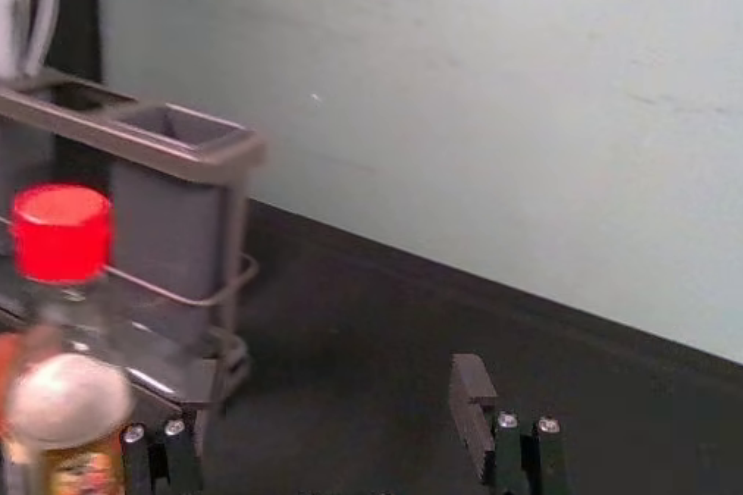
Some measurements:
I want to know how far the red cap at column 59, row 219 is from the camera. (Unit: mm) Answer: Roughly 178mm.
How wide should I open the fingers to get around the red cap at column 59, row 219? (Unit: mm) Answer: I'd say 30mm.
